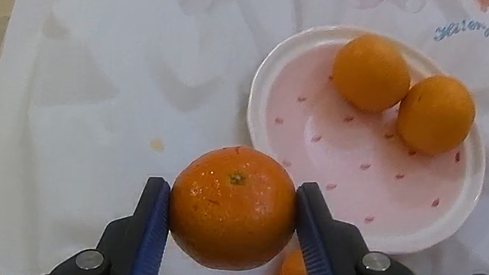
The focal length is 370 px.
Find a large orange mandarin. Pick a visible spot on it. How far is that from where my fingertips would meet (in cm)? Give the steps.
Where the fingertips would meet: pixel (231, 193), depth: about 13.1 cm
Large orange mandarin: pixel (234, 200), depth: about 10.4 cm
Forward = object depth - fingertip depth = 10.4 - 13.1 = -2.7 cm
Right of the fingertips: about 0.1 cm
Down from the fingertips: about -0.5 cm
Distance = sqrt(forward^2 + right^2 + down^2) = sqrt((-2.7)^2 + 0.1^2 + (-0.5)^2) = 2.7 cm
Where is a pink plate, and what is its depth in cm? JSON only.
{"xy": [404, 198], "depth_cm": 24.8}
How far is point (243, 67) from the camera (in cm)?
29.1
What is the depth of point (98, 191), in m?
0.22
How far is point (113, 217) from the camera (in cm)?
21.4
